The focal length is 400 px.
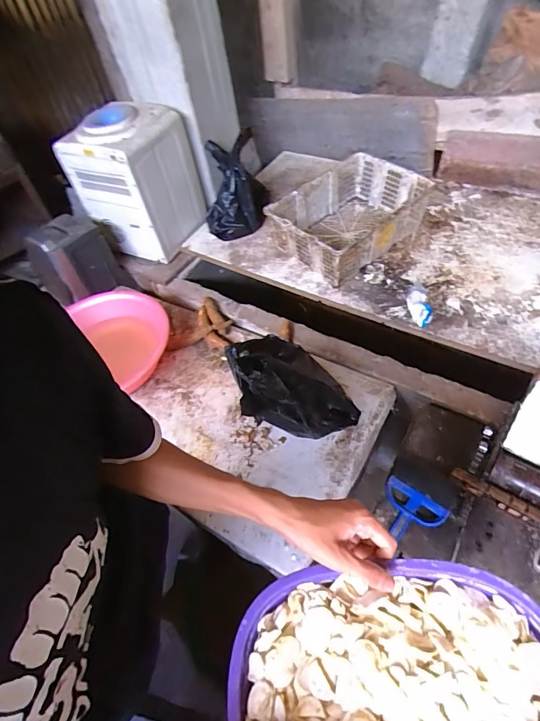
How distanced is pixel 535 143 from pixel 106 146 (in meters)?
1.387

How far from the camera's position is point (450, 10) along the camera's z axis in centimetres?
203.4

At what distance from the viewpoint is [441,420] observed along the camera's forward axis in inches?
38.75

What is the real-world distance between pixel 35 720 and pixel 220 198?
4.389 ft

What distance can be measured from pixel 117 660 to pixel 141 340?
2.967ft

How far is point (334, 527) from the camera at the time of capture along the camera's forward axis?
0.408 meters

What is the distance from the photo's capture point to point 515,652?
1.175ft

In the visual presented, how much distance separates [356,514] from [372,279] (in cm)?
96.3

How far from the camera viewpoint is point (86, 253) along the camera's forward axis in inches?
53.56

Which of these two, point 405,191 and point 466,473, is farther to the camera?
point 405,191

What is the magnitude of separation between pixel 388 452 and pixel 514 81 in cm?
127.7

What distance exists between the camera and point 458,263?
1266mm

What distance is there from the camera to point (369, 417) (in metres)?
1.014

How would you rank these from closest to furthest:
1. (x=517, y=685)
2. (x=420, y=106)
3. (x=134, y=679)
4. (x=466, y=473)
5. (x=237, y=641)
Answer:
1. (x=517, y=685)
2. (x=237, y=641)
3. (x=134, y=679)
4. (x=466, y=473)
5. (x=420, y=106)

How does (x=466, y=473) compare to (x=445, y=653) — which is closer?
(x=445, y=653)

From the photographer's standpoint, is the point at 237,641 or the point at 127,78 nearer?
the point at 237,641

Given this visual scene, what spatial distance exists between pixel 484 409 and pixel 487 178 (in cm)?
96.3

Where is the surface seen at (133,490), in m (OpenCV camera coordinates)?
(-0.155, 0.147, 0.455)

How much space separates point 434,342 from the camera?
1116 mm

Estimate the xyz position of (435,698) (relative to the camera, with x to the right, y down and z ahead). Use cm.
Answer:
(14.2, 28.9, 34.3)

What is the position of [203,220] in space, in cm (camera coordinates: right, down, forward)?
(-23.8, -50.2, 143.8)

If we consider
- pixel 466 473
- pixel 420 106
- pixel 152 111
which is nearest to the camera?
pixel 466 473

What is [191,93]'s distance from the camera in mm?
1254
